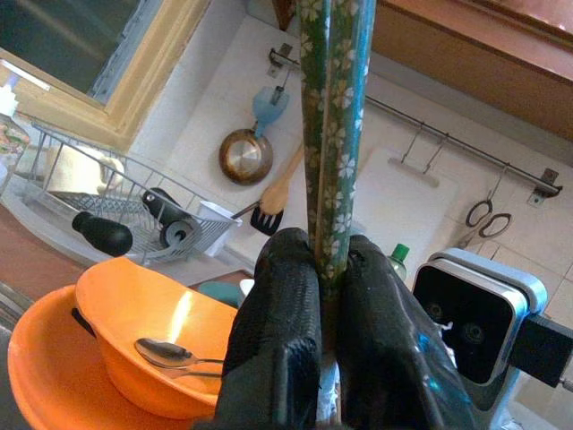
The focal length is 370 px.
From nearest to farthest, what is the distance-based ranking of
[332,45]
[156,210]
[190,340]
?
[332,45]
[190,340]
[156,210]

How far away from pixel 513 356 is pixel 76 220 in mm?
502

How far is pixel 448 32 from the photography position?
0.646 meters

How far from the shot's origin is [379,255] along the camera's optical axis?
0.080m

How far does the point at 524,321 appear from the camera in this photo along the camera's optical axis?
143mm

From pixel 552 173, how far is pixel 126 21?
1005 mm

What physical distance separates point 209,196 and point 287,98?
0.321m

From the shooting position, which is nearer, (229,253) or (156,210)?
(156,210)

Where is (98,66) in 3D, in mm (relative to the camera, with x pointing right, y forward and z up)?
(-383, 723, 300)

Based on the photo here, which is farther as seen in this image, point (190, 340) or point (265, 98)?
point (265, 98)

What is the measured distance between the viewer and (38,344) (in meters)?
0.244

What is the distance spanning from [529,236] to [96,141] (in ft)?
3.235

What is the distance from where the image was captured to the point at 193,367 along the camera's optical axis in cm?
33.4

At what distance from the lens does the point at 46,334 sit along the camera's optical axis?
0.260m

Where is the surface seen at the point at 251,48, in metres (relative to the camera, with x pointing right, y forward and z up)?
(-0.098, 0.929, 0.430)

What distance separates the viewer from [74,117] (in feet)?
2.099

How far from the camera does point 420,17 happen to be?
0.642 meters

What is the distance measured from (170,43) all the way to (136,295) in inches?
25.00

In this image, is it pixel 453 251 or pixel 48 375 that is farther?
pixel 48 375

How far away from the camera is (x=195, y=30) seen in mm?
813

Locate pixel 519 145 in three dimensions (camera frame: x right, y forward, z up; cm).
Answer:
(55.0, 85.4, 16.7)

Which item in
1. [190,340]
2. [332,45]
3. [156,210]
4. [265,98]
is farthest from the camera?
[265,98]

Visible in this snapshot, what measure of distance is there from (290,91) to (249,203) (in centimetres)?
30.5
